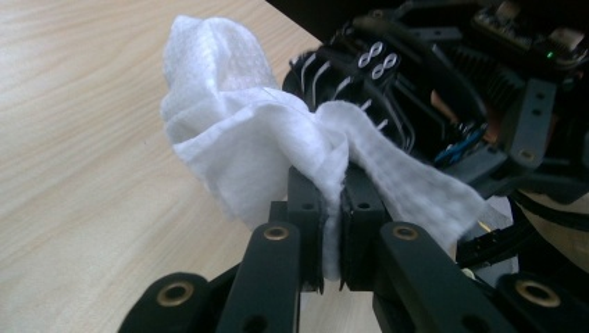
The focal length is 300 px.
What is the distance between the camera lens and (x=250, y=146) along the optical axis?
0.313 ft

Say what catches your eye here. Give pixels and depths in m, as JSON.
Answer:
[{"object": "wipe", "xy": [243, 139], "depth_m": 0.094}]

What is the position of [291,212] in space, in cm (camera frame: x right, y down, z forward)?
(-0.1, 1.1, 7.4)

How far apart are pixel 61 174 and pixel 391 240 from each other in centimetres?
20.5

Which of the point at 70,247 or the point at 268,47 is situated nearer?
the point at 70,247

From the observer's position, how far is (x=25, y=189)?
0.567 feet

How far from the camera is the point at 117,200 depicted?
191 mm

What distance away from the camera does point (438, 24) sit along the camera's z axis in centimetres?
15.2

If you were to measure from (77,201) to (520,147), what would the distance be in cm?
22.5

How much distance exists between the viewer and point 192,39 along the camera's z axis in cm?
10.8

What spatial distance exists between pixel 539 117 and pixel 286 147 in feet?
0.31

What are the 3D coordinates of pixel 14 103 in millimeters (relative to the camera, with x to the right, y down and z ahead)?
(-185, -42, 197)

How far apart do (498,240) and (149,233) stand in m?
1.34

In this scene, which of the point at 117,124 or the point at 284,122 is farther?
the point at 117,124

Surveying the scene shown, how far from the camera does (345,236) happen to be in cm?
7.8

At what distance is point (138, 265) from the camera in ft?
0.58

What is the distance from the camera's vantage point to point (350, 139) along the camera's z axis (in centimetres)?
9.0

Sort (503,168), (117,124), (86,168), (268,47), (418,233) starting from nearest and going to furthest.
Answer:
1. (418,233)
2. (503,168)
3. (86,168)
4. (117,124)
5. (268,47)
